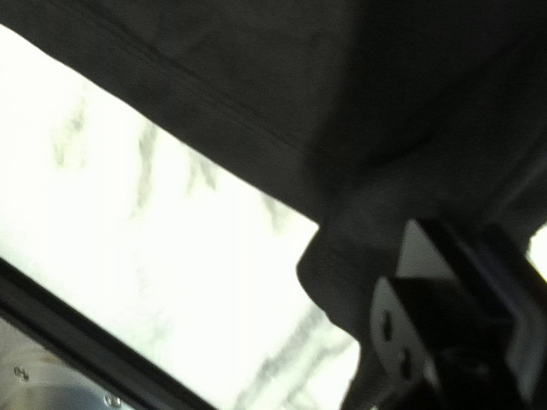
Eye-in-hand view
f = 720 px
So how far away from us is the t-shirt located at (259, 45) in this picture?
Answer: 9.3 in
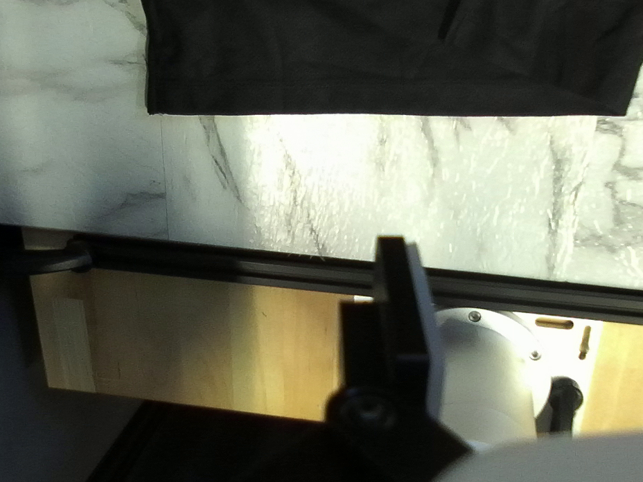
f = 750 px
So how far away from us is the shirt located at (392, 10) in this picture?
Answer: 19.7 in
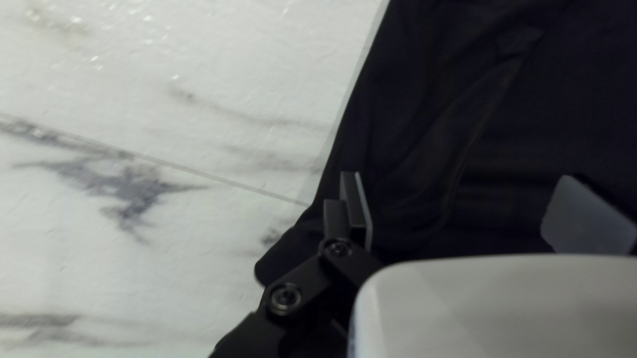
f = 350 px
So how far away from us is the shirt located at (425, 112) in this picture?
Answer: 7.3 in
